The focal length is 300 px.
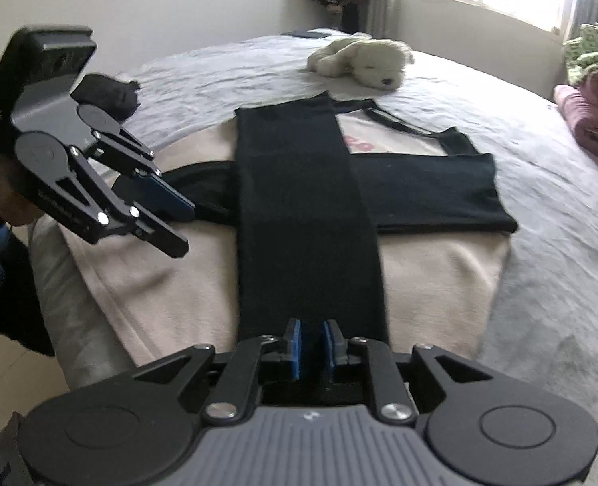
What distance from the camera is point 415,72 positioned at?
768mm

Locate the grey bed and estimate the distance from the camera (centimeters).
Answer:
[555, 267], 21.1 centimeters

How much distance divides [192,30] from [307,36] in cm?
79.2

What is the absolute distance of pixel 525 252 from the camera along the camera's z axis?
22.4 cm

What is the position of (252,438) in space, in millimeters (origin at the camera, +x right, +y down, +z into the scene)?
(-9, 37, 48)

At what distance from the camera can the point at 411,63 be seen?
596 mm

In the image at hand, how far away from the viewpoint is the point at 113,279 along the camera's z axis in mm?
196

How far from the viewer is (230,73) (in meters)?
0.673

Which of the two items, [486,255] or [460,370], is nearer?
[460,370]

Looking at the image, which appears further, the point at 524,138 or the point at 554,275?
the point at 524,138

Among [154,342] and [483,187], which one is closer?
[154,342]

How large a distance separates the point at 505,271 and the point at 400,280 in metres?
0.103

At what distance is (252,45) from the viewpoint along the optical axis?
1125mm

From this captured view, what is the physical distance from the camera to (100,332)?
6.66 inches

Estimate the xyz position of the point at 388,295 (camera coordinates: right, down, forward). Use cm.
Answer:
(6.0, 3.5, 19.1)

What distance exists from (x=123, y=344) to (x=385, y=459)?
0.574 ft

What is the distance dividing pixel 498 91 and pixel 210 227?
3.597 feet

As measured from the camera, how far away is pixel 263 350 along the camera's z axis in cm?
9.5
